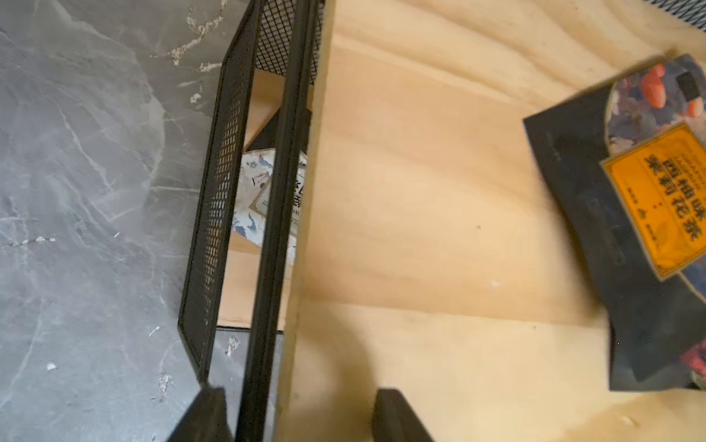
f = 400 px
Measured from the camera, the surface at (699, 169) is 158 mm away.
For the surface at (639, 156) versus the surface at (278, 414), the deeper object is the surface at (639, 156).
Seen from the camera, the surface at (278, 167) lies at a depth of 104 mm.
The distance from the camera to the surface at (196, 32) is 238 mm.
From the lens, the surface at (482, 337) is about 124 mm away.
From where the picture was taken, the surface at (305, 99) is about 108 mm away.
